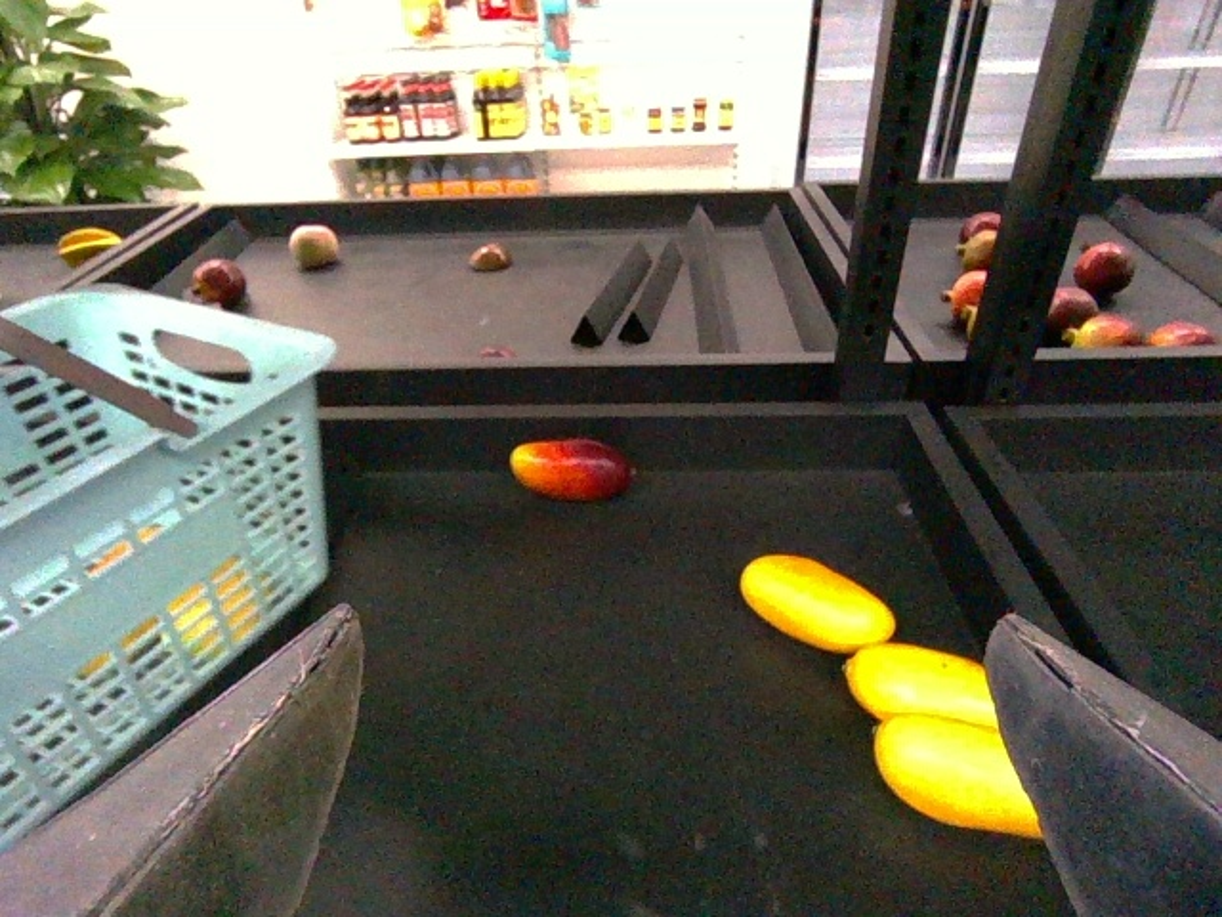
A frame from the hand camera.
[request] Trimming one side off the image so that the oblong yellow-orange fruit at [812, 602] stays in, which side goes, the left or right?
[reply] left
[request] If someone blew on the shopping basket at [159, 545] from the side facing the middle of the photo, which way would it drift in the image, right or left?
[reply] left
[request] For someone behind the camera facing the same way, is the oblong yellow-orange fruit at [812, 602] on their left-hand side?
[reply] no
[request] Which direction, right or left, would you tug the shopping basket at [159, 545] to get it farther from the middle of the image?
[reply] left
